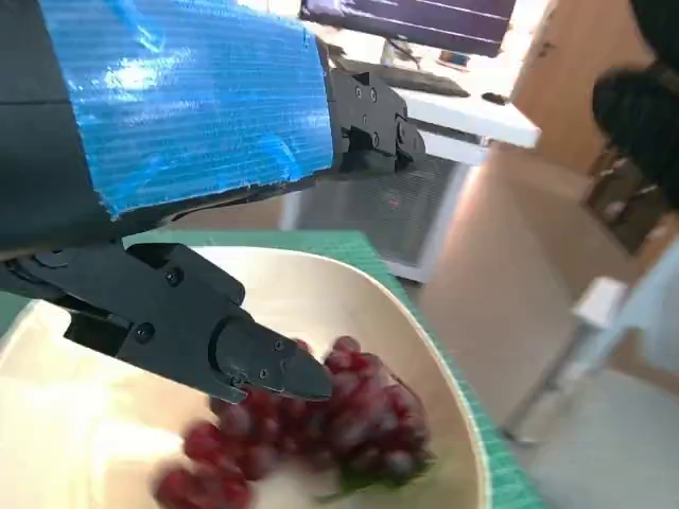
Point to a plate, then give the depth in centimetres.
(318, 286), 32 centimeters
Please tell me the depth of the spot at (434, 241) as seen from the camera. (in centimetres) Round it.
170 centimeters
What's the depth to the grapes @ (350, 419), in centimetres? Round it.
21 centimeters
